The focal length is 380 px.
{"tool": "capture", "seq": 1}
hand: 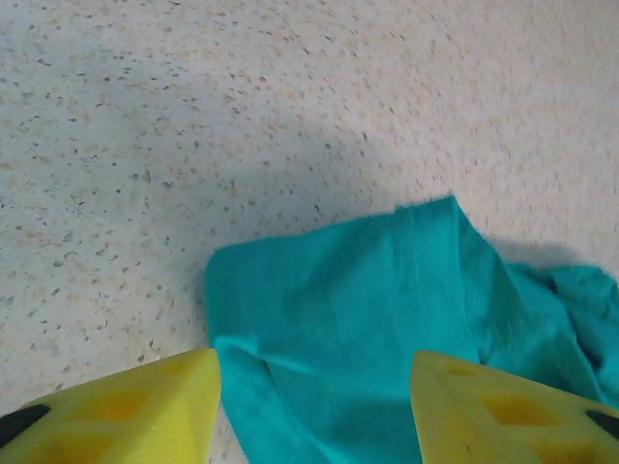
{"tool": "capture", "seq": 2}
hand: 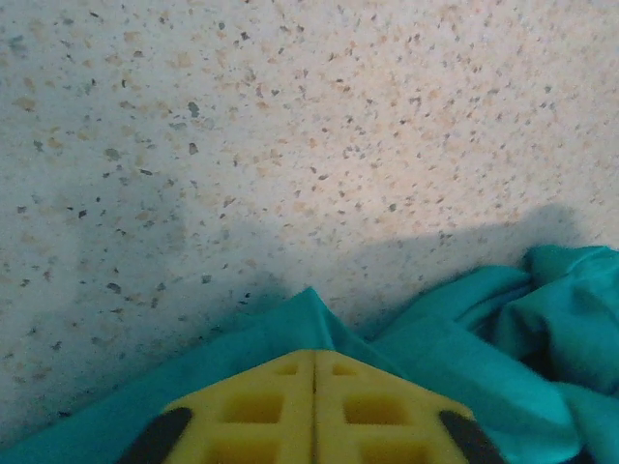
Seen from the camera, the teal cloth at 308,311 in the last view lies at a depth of 0.10 m.
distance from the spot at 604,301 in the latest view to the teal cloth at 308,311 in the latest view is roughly 0.12 m
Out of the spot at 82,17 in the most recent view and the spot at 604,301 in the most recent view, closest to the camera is the spot at 82,17 in the most recent view.
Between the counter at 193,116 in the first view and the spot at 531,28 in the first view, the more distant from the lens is the spot at 531,28 in the first view.
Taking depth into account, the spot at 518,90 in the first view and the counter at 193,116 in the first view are 0.25 m apart.
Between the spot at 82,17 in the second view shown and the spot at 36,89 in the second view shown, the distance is 0.02 m.
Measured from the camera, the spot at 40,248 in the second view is 0.10 m away.
